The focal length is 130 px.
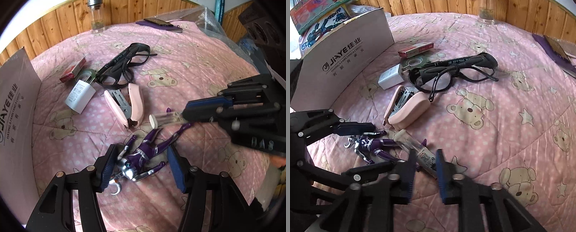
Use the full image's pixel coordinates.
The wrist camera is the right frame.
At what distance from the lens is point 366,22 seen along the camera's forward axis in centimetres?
19.6

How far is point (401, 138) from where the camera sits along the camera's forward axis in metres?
0.138

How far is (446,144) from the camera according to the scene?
0.472 ft

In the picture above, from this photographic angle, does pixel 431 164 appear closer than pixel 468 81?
Yes

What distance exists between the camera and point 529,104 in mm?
159

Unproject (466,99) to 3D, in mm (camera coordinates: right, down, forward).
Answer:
(47, -22, 173)

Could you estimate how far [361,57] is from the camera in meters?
0.234

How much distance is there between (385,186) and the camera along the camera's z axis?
2.58 inches

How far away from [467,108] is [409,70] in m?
0.108

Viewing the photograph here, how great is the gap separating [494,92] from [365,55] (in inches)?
10.99

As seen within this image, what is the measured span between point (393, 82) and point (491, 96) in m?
0.156

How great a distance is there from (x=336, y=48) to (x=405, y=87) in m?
0.168

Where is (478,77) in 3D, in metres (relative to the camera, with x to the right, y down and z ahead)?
(0.076, -0.064, 0.195)

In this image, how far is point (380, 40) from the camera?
0.259m

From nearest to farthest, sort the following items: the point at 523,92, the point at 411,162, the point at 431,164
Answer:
the point at 411,162 → the point at 431,164 → the point at 523,92

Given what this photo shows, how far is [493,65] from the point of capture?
17.6 centimetres

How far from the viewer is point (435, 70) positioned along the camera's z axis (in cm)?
18.3

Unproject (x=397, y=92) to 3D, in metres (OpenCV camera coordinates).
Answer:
(-0.048, -0.033, 0.167)

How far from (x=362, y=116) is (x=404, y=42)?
23.9cm

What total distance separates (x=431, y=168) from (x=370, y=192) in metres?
0.069

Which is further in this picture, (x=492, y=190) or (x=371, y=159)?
(x=371, y=159)

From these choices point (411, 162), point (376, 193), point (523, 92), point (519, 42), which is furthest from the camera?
point (519, 42)
